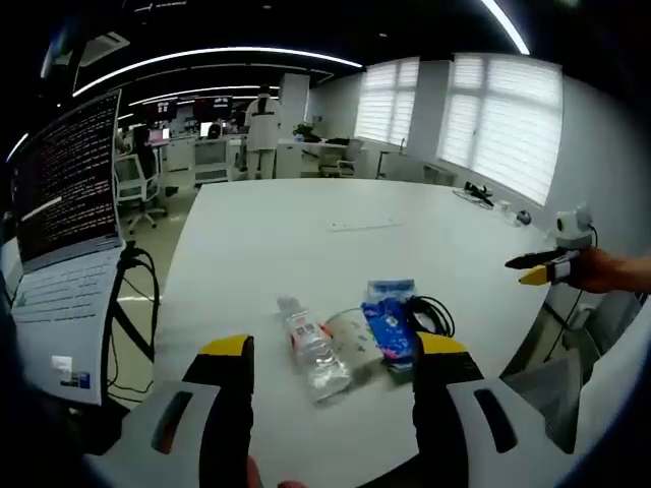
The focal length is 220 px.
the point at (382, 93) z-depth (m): 3.49
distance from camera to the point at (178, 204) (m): 2.47
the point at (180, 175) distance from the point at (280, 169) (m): 2.70
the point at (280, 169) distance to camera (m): 3.16
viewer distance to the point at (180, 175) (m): 3.78
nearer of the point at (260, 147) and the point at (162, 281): point at (162, 281)
